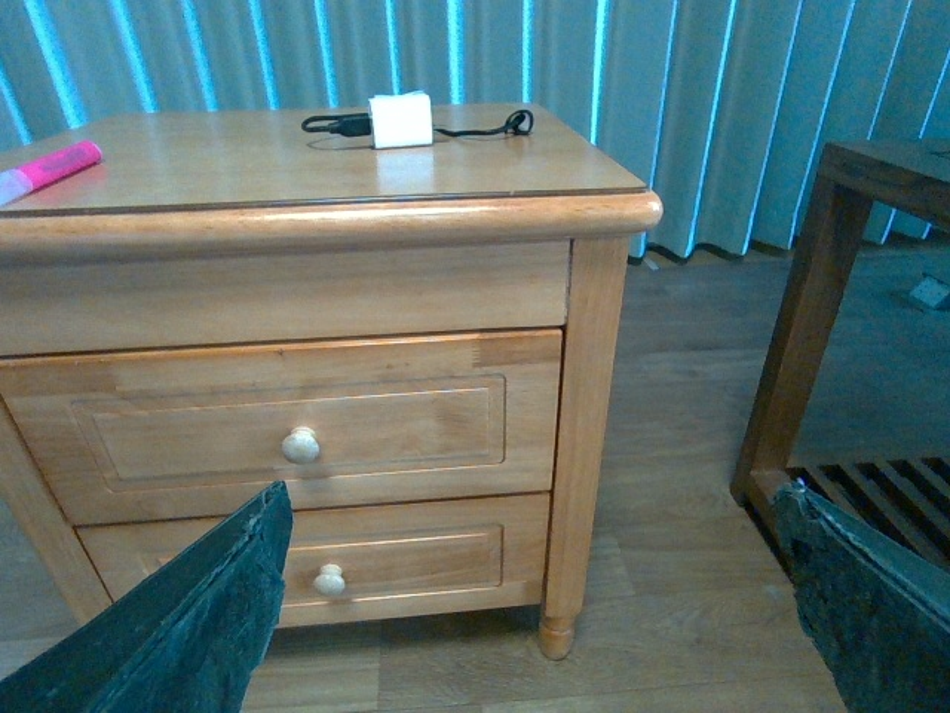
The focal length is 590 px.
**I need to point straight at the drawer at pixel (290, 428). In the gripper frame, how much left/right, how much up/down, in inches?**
left 5.5 inches, then down 7.1 inches

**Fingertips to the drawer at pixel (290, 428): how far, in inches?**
roughly 13.7 inches

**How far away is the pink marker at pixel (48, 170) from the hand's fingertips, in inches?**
roughly 16.8 inches

